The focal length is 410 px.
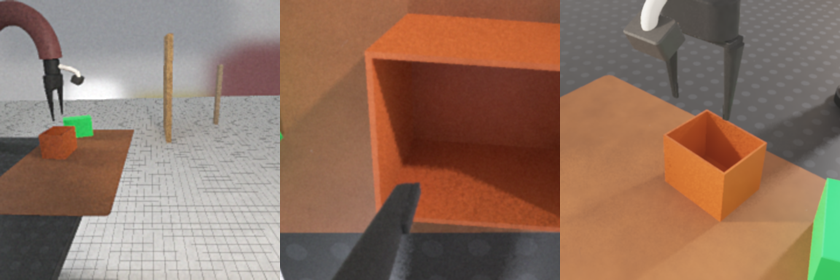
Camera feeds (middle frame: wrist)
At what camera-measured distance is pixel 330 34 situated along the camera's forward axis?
254mm

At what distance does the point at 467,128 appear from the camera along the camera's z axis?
0.263 metres

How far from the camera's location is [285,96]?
0.279m

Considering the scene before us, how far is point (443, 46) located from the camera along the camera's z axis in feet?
0.578

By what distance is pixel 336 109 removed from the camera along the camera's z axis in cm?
27.7

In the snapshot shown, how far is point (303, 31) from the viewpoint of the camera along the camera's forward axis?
25.6cm

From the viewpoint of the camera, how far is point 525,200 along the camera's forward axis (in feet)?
0.686

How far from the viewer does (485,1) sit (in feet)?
0.748

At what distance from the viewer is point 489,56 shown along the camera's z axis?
162mm
